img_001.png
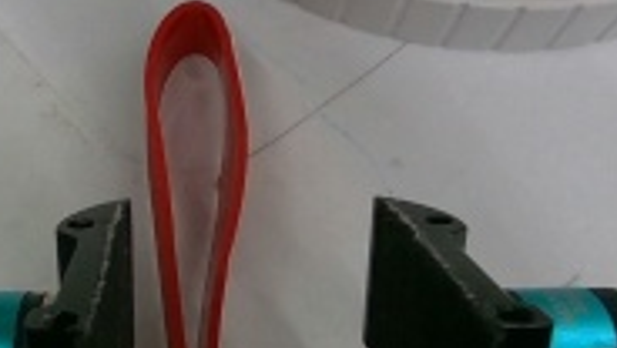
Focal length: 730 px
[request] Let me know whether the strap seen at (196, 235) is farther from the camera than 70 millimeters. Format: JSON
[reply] {"answer": true}
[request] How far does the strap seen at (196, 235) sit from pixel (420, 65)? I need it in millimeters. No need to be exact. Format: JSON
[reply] {"answer_mm": 55}
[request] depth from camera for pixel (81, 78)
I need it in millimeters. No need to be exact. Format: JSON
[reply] {"answer_mm": 142}
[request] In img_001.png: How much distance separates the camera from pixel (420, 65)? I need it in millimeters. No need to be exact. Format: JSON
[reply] {"answer_mm": 150}
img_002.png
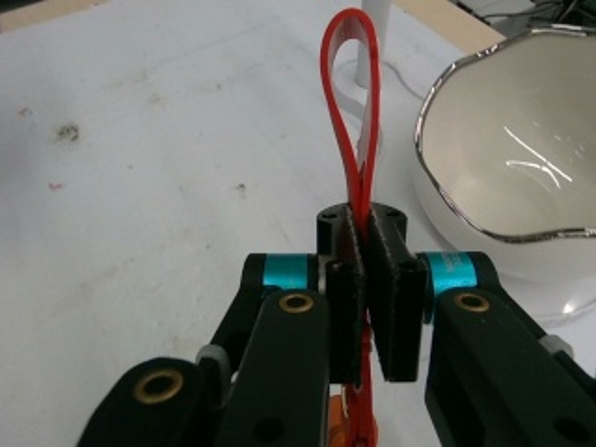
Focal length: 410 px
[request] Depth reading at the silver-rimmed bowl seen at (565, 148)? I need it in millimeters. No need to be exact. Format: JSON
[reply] {"answer_mm": 235}
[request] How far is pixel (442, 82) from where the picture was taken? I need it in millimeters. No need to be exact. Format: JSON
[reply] {"answer_mm": 218}
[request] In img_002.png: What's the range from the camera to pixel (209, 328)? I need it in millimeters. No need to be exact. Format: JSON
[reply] {"answer_mm": 236}
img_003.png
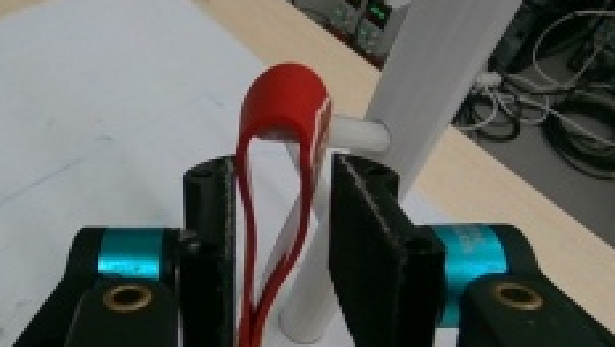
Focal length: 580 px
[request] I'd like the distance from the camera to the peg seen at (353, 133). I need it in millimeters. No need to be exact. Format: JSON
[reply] {"answer_mm": 134}
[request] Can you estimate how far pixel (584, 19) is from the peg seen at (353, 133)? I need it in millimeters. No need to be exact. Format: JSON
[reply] {"answer_mm": 1474}
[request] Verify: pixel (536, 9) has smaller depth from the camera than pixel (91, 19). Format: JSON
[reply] {"answer": false}
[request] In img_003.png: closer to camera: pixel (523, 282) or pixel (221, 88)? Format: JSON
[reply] {"answer": "pixel (523, 282)"}
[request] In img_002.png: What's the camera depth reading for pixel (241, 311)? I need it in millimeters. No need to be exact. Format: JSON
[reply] {"answer_mm": 80}
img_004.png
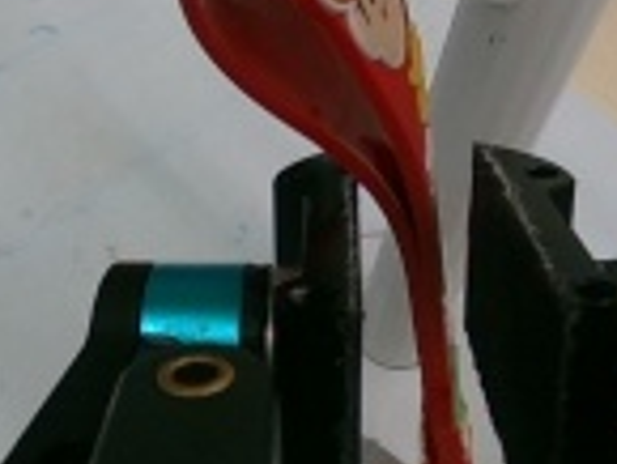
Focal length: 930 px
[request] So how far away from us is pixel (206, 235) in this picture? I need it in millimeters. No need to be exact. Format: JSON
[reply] {"answer_mm": 251}
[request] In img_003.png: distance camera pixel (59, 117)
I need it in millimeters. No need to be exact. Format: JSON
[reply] {"answer_mm": 303}
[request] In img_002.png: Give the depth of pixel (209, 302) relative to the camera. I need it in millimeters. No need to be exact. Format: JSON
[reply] {"answer_mm": 245}
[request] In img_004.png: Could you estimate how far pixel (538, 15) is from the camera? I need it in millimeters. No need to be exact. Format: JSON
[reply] {"answer_mm": 121}
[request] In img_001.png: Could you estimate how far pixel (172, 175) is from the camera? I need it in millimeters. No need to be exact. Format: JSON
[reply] {"answer_mm": 137}
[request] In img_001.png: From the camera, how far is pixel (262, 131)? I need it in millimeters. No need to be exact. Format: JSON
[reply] {"answer_mm": 142}
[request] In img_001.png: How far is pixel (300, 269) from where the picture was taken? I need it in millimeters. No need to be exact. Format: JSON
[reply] {"answer_mm": 134}
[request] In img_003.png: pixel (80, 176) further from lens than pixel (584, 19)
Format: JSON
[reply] {"answer": false}
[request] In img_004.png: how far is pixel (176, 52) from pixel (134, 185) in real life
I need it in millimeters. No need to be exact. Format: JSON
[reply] {"answer_mm": 50}
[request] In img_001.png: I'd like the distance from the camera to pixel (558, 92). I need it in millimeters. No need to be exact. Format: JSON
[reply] {"answer_mm": 151}
